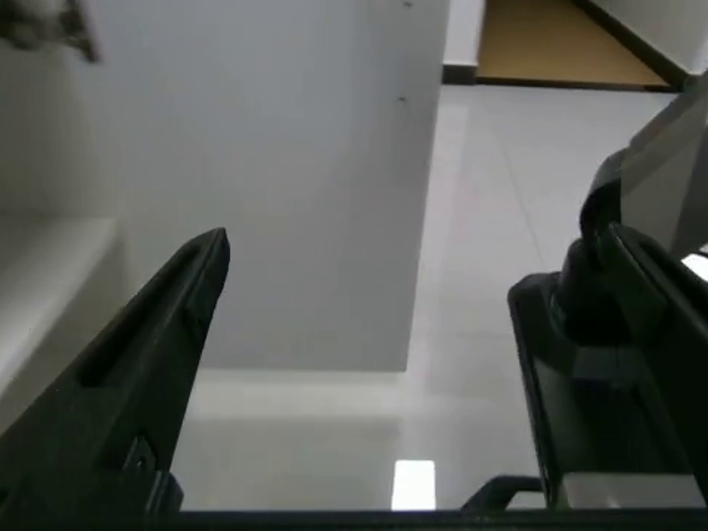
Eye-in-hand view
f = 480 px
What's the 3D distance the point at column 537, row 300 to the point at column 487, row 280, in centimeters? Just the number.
73.2
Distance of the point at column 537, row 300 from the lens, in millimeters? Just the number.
451
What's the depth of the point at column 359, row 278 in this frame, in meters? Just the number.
0.718
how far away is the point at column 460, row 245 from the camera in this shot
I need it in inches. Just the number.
49.8
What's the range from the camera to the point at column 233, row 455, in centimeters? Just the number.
82.5
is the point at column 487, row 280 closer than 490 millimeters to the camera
no
